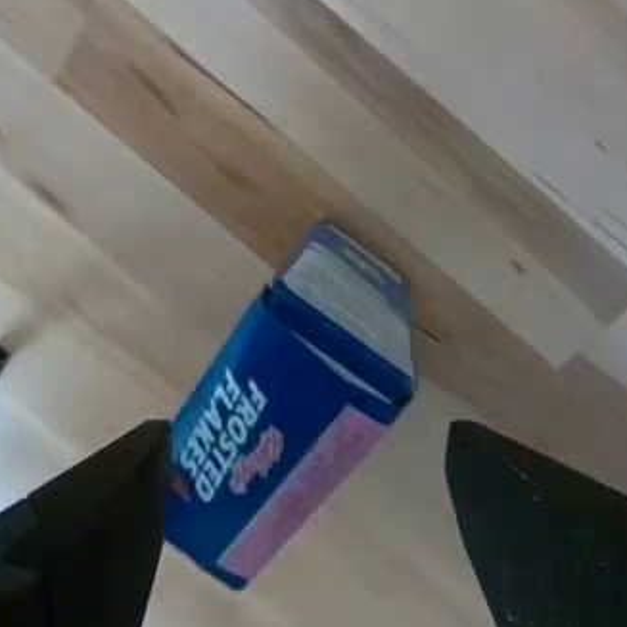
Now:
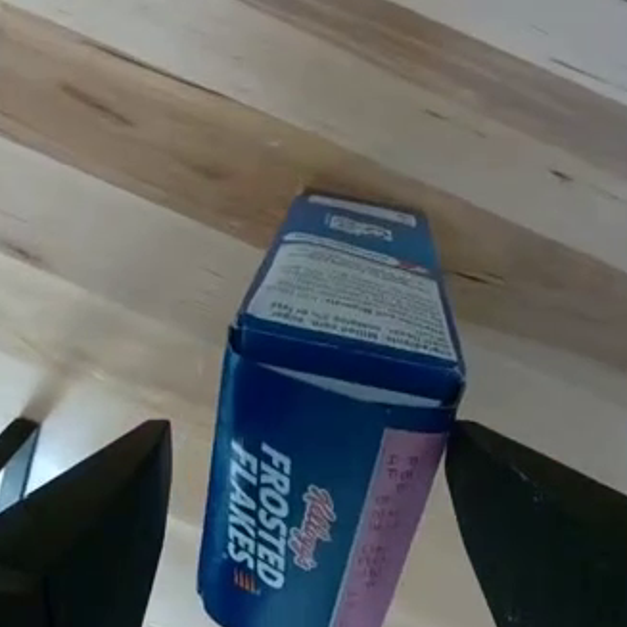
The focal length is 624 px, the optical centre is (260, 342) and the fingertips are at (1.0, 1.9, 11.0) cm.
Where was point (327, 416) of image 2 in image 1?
[310, 378]
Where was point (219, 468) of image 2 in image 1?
[206, 386]
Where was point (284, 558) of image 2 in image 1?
[223, 478]
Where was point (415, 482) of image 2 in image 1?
[350, 453]
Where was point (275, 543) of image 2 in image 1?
[221, 463]
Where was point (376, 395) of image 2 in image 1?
[351, 378]
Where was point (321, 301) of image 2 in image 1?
[331, 298]
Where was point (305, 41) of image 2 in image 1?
[346, 99]
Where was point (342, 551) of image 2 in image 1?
[269, 489]
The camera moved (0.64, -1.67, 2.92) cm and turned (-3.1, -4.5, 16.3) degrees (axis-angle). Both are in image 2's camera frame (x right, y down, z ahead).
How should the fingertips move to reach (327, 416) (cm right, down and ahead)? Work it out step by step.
In image 1: (310, 378)
Lens distortion: small
Corrected for the turn = (310, 378) rotated by (3.1, 4.5, -16.3) degrees = (362, 322)
Parallax in y = 322 − 416 = -94 px
Pixels from centre = 322 − 342 = -20 px
Depth = (focal length × move down − pixels from centre × move ahead) / parallax = (624 × (-1.67) − (-20) × 2.92) / (-94) = (-1042.08 − (-58.4)) / (-94) = -983.68 / (-94) = 10.5 cm
Right of the camera = (x − centre x) × depth / focal length = (327 − 260) × 10.5 / 624 = 1.1 cm
Down from the camera = (y − centre y) × depth / focal length = (416 − 342) × 10.5 / 624 = 1.2 cm
From the fingertips = (right, down, depth) − fingertips = (1.1, 1.2, 10.5) − (1.0, 1.9, 11.0) = (0.1, -0.7, -0.5) cm
Between the fingers? yes
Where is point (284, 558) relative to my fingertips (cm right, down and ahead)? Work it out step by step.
In image 1: (223, 478)
Lens distortion: small
Corrected for the turn = (223, 478) rotated by (3.1, 4.5, -16.3) degrees = (306, 441)
Parallax in y = 441 − 558 = -117 px
Pixels from centre = 441 − 342 = 99 px
Depth = (focal length × move down − pixels from centre × move ahead) / parallax = (624 × (-1.67) − 99 × 2.92) / (-117) = (-1042.08 − 289.08) / (-117) = -1331.16 / (-117) = 11.4 cm
Right of the camera = (x − centre x) × depth / focal length = (284 − 260) × 11.4 / 624 = 0.4 cm
Down from the camera = (y − centre y) × depth / focal length = (558 − 342) × 11.4 / 624 = 3.9 cm
From the fingertips = (right, down, depth) − fingertips = (0.4, 3.9, 11.4) − (1.0, 1.9, 11.0) = (-0.6, 2.0, 0.4) cm
Between the fingers? no
